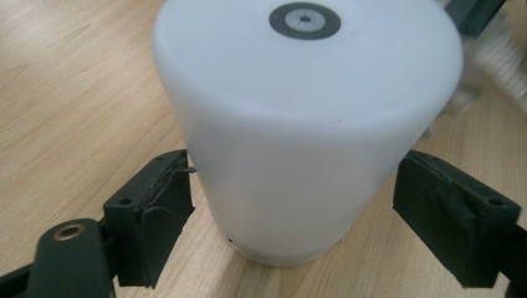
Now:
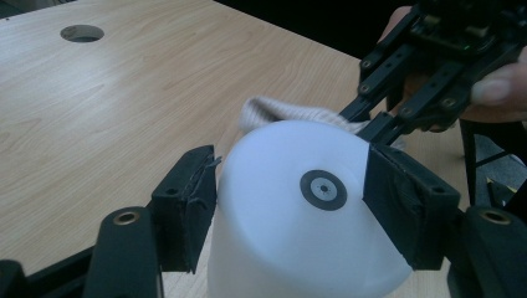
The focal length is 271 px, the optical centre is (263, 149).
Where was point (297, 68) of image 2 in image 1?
out of view
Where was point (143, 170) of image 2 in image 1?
[131, 103]
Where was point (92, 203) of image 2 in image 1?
[79, 138]
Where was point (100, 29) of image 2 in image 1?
out of view
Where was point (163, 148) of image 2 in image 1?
[152, 79]
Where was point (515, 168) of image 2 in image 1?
out of view
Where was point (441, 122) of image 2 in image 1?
moved
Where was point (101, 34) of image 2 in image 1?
out of view
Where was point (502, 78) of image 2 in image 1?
out of view
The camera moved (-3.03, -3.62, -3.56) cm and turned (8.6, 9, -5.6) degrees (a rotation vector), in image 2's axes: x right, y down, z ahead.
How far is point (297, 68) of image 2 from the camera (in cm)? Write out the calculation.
Same point in image 1: out of view, so can't triangulate
Estimated depth ~ 40.6 cm
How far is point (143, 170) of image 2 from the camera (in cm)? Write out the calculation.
Same point in image 1: (131, 103)
Lens distortion: small
With the camera's turn undone = (131, 103) rotated by (-8.6, -9, 5.6) degrees = (80, 126)
Parallax in x = 80 - 143 = -63 px
Pixels from centre = 80 - 263 = -183 px
Depth = (focal length * move right - pixels from centre * move ahead) / parallax = (271 * (-3.03) - (-183) * (-3.56)) / (-63) = (-821.13 - 651.48) / (-63) = -1472.61 / (-63) = 23.4 cm
